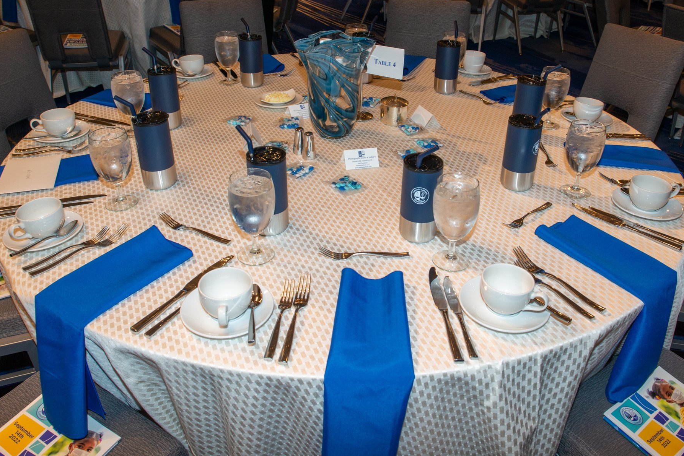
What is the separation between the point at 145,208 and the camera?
50.3 inches

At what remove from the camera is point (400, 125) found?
67.3 inches

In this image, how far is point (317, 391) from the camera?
0.86m

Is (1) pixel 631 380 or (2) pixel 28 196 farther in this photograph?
(2) pixel 28 196

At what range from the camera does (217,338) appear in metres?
0.88

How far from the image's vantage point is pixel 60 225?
1.16 meters

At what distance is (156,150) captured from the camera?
1.30 m

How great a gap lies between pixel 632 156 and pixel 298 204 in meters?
0.98

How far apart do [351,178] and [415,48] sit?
1385mm

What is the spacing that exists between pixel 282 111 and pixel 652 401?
138cm

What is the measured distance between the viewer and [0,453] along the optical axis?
1.01m

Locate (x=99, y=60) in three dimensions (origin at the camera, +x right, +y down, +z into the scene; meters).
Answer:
(-1.47, -1.02, 3.11)

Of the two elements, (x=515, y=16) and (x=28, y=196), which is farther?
(x=515, y=16)

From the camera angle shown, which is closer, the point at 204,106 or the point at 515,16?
the point at 204,106

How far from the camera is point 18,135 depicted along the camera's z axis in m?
2.18

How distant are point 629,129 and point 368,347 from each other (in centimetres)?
129

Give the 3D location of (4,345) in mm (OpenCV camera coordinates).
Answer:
(-873, 304, 1328)

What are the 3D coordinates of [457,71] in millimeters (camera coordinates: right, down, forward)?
(428, -582, 1904)

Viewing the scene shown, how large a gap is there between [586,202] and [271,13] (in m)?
2.89

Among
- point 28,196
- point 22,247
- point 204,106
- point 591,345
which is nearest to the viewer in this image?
point 591,345

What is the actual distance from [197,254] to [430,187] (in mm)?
529

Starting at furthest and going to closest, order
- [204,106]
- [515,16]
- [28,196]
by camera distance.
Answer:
[515,16], [204,106], [28,196]

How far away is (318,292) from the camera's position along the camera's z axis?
101 centimetres
